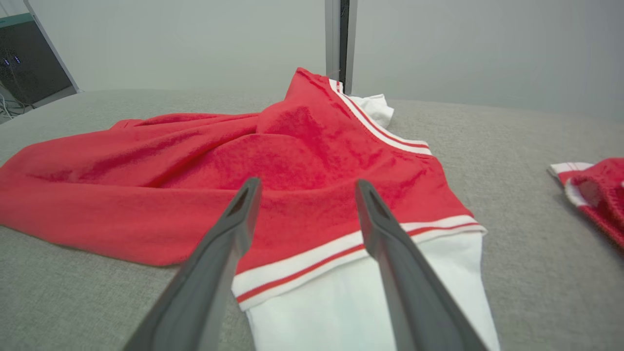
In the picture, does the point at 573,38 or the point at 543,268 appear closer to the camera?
the point at 543,268

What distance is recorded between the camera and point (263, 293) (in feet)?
0.427

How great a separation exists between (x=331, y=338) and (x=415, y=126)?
9.23 inches

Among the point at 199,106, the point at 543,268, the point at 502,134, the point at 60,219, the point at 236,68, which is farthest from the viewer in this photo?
the point at 236,68

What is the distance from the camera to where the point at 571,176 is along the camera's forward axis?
0.607ft

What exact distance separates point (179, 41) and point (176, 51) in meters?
0.035

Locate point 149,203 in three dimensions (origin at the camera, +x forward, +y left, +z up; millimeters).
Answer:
(170, 115, -21)

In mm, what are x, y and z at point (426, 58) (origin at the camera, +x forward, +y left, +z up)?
(564, -276, 276)

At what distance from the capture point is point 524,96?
0.552 m

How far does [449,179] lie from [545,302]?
101mm

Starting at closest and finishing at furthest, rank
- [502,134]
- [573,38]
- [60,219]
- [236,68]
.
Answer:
[60,219] < [502,134] < [573,38] < [236,68]

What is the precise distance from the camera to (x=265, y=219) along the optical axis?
161 millimetres

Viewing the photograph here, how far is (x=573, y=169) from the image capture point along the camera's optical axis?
18.9cm

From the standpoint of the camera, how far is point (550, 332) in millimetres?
114

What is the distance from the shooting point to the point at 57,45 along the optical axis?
0.754 metres

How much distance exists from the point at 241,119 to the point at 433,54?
20.87 inches

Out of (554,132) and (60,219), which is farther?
(554,132)

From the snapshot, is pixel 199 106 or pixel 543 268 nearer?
pixel 543 268

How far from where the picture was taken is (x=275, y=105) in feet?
0.798

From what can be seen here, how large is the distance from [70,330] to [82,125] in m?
0.335

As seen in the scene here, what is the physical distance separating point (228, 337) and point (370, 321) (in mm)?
74

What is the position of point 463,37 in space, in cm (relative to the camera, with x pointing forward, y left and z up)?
(51.9, -34.1, 30.4)

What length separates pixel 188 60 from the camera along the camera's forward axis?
27.64 inches
